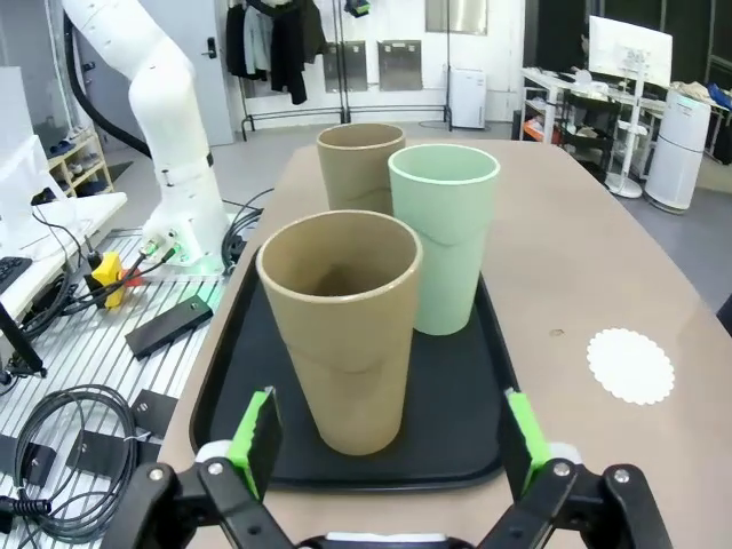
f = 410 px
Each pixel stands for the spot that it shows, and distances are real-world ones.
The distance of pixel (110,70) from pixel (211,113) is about 1.71m.
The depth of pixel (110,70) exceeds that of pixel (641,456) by 3.41m.
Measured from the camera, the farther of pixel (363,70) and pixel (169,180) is pixel (363,70).
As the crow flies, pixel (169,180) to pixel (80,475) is 0.51m.
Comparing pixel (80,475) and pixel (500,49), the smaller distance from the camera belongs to pixel (80,475).
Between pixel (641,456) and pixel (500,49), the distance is 4.28m.
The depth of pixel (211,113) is 3.61m.
